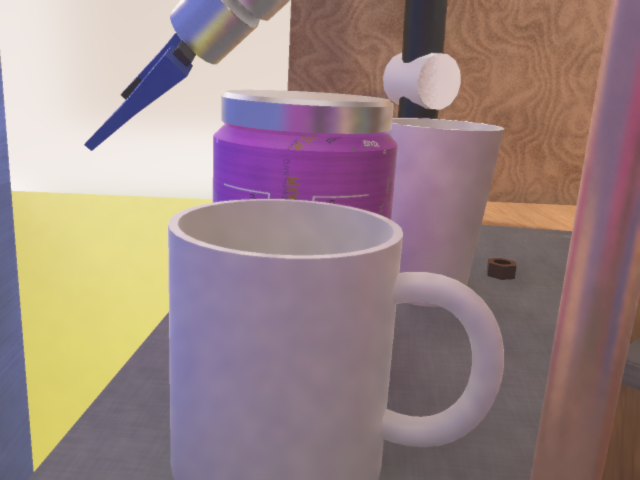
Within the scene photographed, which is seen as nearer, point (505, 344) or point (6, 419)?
point (505, 344)

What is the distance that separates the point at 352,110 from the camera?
0.849 ft

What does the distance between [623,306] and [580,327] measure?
0.045 feet

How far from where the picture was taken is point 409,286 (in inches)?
7.84

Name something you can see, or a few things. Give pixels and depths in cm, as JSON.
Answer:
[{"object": "nut", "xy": [501, 268], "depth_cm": 44.6}, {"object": "mug", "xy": [301, 342], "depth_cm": 18.1}]

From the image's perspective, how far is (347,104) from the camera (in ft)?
0.847

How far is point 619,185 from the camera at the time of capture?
176mm

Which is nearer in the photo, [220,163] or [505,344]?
[220,163]

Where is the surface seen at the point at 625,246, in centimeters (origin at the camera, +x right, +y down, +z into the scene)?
(8.8, 0.2, 18.0)

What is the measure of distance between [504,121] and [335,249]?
531mm

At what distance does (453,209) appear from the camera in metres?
0.367

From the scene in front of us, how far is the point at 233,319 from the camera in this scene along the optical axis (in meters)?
0.181

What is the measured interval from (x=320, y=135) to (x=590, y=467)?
0.510ft

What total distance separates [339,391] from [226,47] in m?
0.306

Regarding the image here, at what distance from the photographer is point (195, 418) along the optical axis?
7.77 inches

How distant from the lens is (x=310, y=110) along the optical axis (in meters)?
0.254

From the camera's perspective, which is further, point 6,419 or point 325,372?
point 6,419

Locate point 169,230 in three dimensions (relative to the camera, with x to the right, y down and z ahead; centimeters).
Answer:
(-4.7, -0.3, 19.7)
